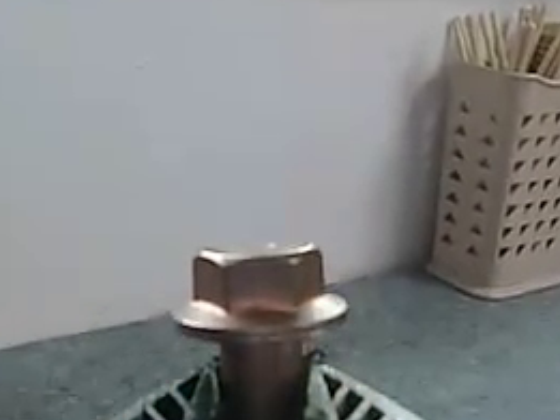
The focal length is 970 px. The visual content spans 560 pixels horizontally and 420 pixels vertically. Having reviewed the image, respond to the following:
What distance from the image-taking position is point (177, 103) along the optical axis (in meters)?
0.539

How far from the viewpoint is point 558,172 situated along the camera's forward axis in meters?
0.623

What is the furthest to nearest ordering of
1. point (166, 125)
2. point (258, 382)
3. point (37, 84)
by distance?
1. point (166, 125)
2. point (37, 84)
3. point (258, 382)

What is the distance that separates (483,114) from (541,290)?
0.459 feet

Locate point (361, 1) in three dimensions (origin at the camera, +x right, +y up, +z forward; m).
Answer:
(0.050, 0.127, 0.592)

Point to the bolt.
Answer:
[258,298]

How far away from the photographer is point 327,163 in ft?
2.026

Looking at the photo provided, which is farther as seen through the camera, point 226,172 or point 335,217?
point 335,217

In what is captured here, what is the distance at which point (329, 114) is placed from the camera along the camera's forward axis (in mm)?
606

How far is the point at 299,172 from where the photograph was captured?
1.991 ft

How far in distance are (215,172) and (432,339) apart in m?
0.164

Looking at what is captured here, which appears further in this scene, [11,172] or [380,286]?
[380,286]

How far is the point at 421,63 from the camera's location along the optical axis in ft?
2.096

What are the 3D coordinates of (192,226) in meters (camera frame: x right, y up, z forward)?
(-0.052, -0.010, 0.571)

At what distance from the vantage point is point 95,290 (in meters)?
0.544

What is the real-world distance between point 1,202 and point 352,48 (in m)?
0.236

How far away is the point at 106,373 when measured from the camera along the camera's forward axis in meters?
0.502

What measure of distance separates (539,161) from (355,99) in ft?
0.401
